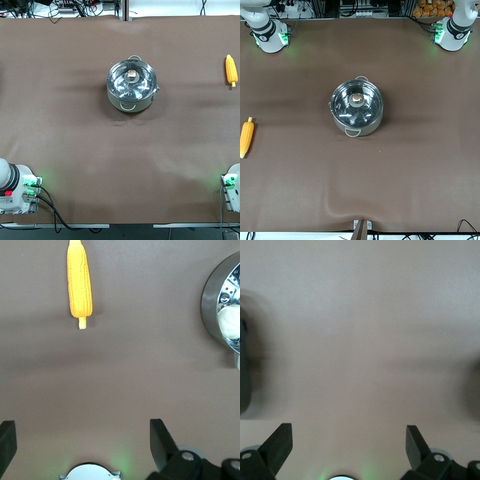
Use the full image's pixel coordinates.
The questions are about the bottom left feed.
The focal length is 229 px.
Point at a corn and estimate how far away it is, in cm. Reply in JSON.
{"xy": [79, 277], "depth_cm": 48.7}
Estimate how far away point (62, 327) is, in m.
0.558
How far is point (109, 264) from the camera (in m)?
0.515
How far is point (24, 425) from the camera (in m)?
0.638
